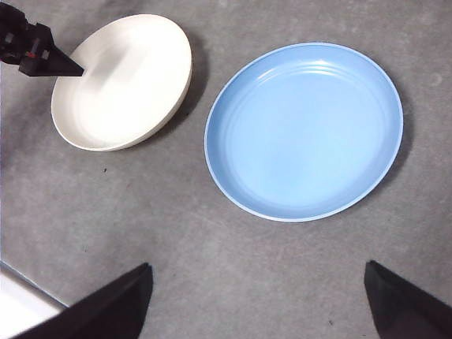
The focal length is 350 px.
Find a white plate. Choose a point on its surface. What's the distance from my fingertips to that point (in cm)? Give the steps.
Where the fingertips would meet: pixel (261, 273), depth ≈ 12.3 cm
White plate: pixel (118, 78), depth ≈ 47.7 cm
Ahead = object depth - fingertip depth = 47.7 - 12.3 = 35.4 cm
Right of the fingertips ≈ -18.8 cm
Down from the fingertips ≈ -17.6 cm
Distance = sqrt(ahead^2 + right^2 + down^2) = sqrt(35.4^2 + (-18.8)^2 + (-17.6)^2) = 43.8 cm
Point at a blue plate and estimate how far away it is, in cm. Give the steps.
Pixel: (304, 129)
Opposite edges: (207, 164), (400, 100)
Size in the image = sqrt((400 - 207)^2 + (164 - 100)^2) = 203 px
True size ≈ 19.9 cm
Depth = focal length * true size / size in the image = 350 * 19.9 / 203 = 34.3 cm
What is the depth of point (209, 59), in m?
0.455
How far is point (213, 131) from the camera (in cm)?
38.8
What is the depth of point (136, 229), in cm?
39.6
